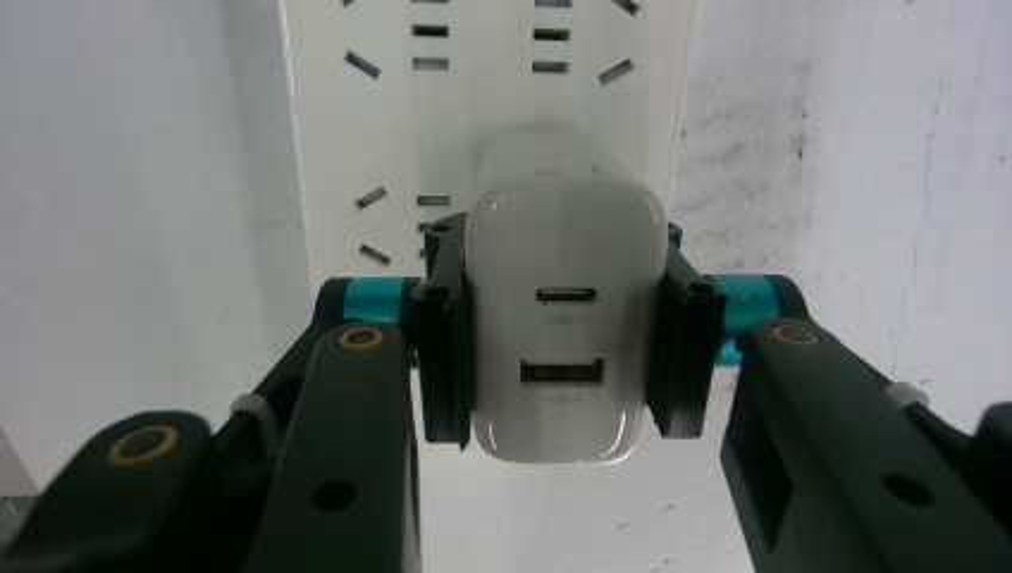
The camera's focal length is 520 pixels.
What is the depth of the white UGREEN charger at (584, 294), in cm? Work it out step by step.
Real size ≈ 2.6 cm
Edge pixels: (473, 294), (657, 294)
Size in pixels = 657 - 473 = 184 px
Distance from the camera = focal length * real size / size in pixels = 520 * 2.6 / 184 = 7.3 cm
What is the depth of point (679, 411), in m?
0.075
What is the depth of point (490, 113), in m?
0.113
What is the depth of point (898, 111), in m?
0.146
